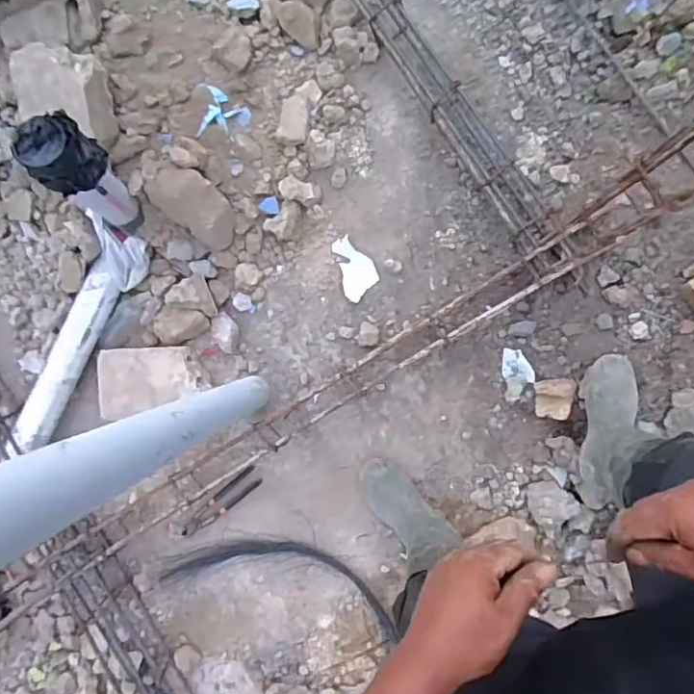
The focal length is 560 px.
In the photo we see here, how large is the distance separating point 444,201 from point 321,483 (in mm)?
680

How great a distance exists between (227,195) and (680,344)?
0.99 meters

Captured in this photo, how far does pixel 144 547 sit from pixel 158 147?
0.87m

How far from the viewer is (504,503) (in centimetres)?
122.0

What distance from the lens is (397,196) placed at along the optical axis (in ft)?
4.03

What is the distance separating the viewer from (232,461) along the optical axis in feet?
4.35

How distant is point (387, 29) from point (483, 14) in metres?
0.24

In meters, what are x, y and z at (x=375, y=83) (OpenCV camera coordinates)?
(0.064, -0.579, 1.213)

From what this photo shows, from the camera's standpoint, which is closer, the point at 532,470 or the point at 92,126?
the point at 92,126

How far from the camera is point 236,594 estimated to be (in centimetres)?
127.9

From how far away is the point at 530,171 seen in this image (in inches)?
45.90

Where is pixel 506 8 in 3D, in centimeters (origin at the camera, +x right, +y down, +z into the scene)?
(33.9, -71.9, 116.7)

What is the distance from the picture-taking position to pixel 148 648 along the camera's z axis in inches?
49.51

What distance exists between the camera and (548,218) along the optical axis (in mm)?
1116

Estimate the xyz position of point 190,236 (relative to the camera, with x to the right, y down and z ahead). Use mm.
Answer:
(-342, -242, 1218)

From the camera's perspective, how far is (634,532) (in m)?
0.43

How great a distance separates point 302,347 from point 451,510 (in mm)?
489

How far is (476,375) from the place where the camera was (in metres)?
1.22

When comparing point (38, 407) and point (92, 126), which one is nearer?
point (92, 126)

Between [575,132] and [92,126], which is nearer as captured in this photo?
[92,126]

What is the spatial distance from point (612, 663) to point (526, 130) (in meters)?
1.01
